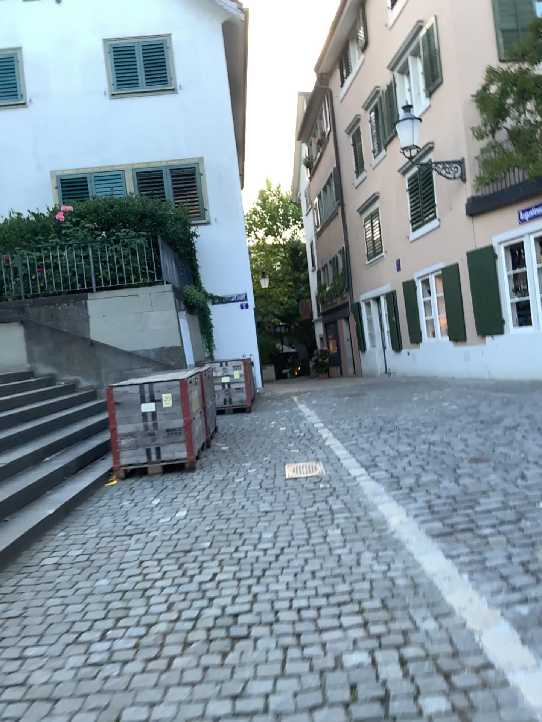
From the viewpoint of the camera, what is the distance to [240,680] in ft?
7.56

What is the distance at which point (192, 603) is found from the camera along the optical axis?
9.86 feet

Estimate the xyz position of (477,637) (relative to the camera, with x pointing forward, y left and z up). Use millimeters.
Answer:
(2422, -833, -1143)

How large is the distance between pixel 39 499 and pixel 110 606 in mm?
1934

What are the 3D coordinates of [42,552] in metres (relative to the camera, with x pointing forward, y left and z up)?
(3.89, 1.47, -1.29)

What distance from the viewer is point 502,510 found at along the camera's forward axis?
385 cm

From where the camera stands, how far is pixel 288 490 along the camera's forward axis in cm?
491

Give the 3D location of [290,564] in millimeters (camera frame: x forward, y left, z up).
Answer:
(3410, -119, -1194)

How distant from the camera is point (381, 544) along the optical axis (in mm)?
3562

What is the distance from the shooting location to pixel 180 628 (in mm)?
2752

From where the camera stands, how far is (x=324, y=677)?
227 cm

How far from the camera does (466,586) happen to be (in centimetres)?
288

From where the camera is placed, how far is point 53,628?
2.85 m

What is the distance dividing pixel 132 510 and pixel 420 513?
2.19 meters
